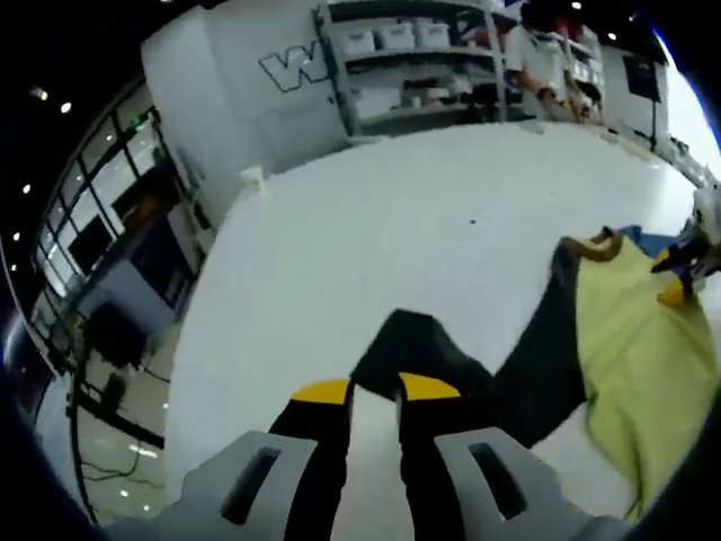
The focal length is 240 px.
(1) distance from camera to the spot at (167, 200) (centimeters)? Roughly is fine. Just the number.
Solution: 149
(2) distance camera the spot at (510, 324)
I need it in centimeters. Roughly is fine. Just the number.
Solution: 20
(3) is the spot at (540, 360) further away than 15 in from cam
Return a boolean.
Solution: false
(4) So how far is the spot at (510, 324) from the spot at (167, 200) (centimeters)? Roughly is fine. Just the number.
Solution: 237
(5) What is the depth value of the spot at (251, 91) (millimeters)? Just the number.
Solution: 1612
